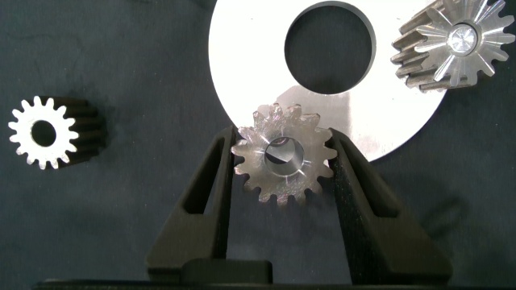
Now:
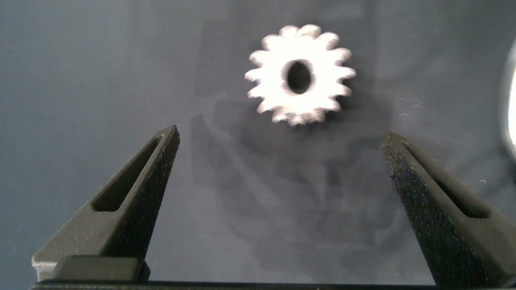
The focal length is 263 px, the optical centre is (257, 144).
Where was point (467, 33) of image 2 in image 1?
[177, 69]
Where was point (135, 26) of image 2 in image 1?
out of view
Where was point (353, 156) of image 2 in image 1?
[141, 182]
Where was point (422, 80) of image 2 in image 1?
[163, 109]
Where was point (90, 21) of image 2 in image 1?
out of view
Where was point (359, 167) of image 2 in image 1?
[149, 191]
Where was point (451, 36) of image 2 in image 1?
[168, 74]
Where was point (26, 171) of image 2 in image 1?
out of view
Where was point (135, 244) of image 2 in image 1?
on the gripper
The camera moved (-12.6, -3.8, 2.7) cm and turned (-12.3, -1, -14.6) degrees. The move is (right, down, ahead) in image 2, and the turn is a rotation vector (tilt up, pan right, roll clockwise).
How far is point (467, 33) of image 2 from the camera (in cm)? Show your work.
Match in image 1: (177, 69)
Lens distortion: small
With the camera's turn undone = (177, 69) rotated by (12.3, 1, 14.6) degrees = (205, -16)
Disparity in x = 205 − 467 = -262 px
Pixels from centre = 205 − 257 = -52 px
Depth = (focal length × move right − pixels from centre × move ahead) ÷ disparity = (263 × (-12.6) − (-52) × 2.7) ÷ (-262) = (-3313.8 − (-140.4)) ÷ (-262) = -3173.4 ÷ (-262) = 12.1 cm
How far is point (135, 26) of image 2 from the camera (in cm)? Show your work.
Match in image 1: out of view, so can't triangulate
Depth ≈ 14.1 cm
